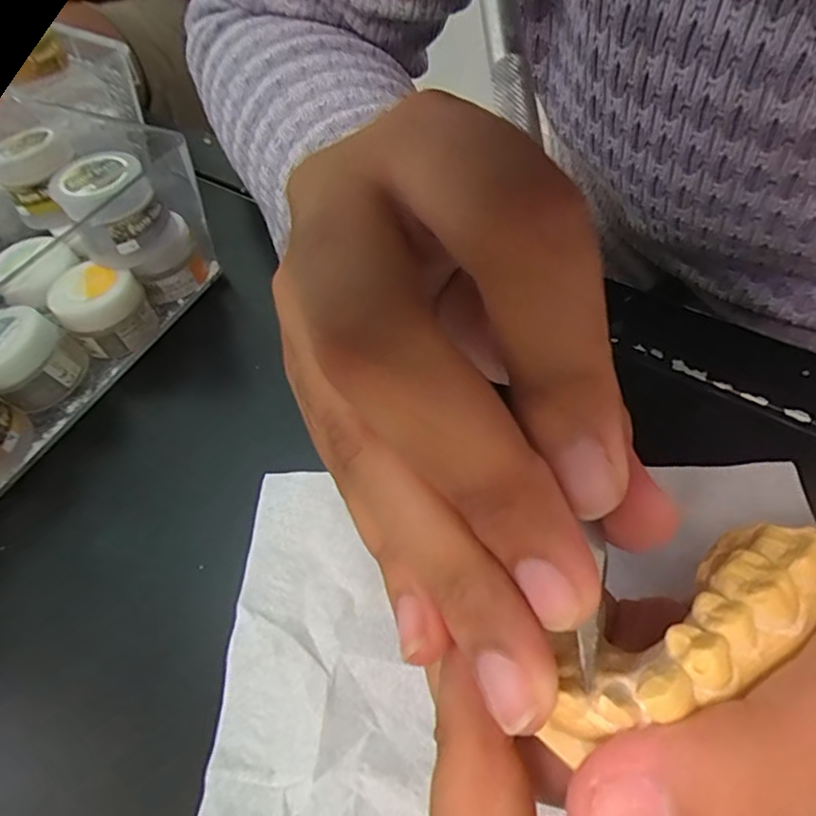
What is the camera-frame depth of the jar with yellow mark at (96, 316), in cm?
21.8
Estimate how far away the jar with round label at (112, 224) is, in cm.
20.7
